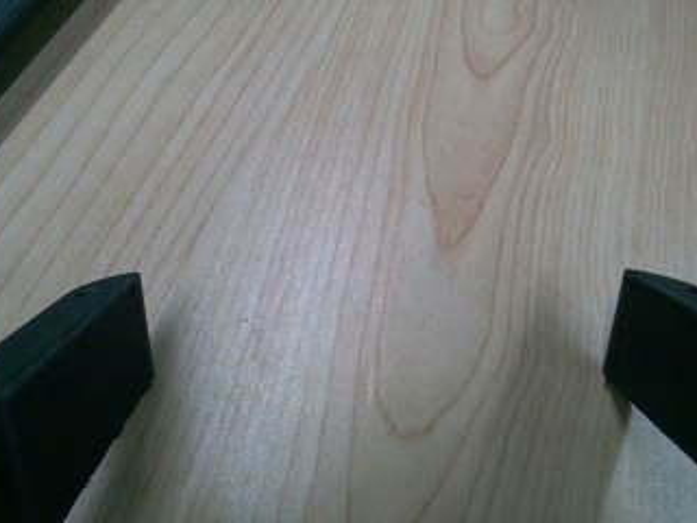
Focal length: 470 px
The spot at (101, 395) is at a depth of 7.3 centimeters.
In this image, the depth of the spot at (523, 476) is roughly 10.8 centimeters.
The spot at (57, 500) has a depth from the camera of 6.3 centimeters.
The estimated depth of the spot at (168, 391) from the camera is 11.2 centimeters.
